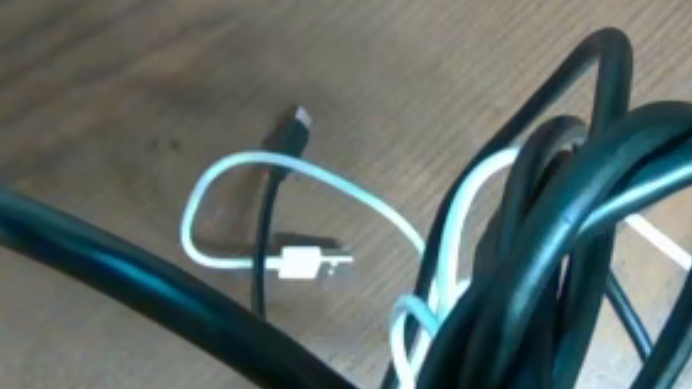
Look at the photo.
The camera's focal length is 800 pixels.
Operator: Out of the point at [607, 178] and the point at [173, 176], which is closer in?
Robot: the point at [607, 178]
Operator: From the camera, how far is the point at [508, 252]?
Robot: approximately 84 mm
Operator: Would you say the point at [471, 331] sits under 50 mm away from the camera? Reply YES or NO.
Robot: NO
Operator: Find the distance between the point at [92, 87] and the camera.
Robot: approximately 318 mm
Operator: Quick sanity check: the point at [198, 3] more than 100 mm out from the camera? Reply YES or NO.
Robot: YES
